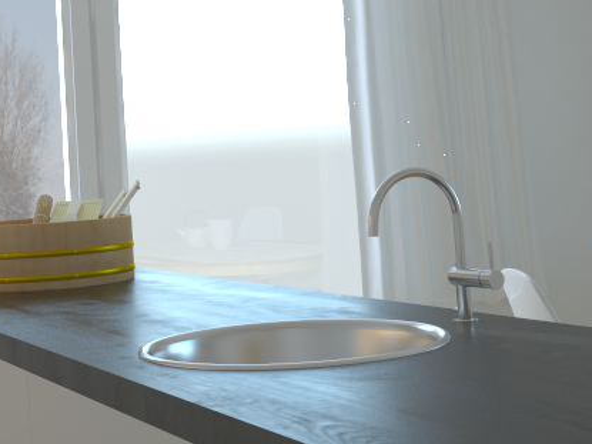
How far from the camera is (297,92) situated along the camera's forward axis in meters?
4.66

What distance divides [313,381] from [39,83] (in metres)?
3.02

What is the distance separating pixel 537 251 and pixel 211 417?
151 inches

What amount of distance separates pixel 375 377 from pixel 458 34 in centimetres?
356

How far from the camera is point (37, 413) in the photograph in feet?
5.89

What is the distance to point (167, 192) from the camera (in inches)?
174

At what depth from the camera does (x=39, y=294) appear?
2537 millimetres

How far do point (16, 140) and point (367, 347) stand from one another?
2591 mm

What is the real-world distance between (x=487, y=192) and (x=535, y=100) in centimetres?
49

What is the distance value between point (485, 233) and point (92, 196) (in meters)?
1.51

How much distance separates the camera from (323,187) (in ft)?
15.4

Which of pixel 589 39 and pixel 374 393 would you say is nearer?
pixel 374 393

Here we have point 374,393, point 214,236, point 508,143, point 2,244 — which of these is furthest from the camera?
point 508,143

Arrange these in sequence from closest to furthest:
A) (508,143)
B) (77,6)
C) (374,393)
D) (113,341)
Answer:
(374,393), (113,341), (77,6), (508,143)

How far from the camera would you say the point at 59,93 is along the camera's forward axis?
4223 mm

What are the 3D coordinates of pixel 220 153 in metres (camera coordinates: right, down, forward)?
(-0.27, -0.24, 4.51)

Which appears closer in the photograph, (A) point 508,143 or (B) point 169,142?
(B) point 169,142

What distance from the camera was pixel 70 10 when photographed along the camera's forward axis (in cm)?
420

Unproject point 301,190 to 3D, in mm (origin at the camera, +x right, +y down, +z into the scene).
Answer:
(20, -116, 4667)

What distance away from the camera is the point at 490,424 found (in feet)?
3.68

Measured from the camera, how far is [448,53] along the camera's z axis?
15.6 feet

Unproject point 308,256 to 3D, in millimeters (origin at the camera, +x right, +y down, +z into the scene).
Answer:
(45, 121, 4682)

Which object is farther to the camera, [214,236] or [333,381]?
[214,236]
